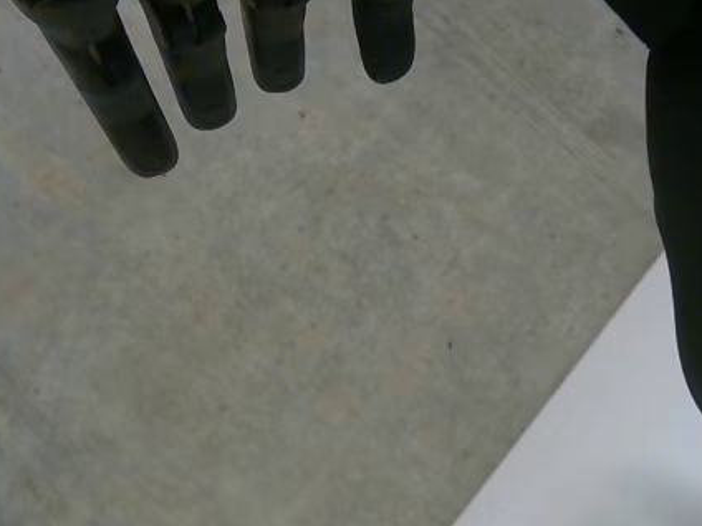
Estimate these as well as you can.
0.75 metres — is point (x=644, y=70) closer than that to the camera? yes
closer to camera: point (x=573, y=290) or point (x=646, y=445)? point (x=646, y=445)
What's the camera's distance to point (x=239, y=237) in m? 0.552 metres
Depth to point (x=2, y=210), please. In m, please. 0.546 metres
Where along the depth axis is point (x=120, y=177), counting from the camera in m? 0.551 metres
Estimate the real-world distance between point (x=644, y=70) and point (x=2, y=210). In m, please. 0.553 metres
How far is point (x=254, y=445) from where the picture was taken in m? 0.545 metres
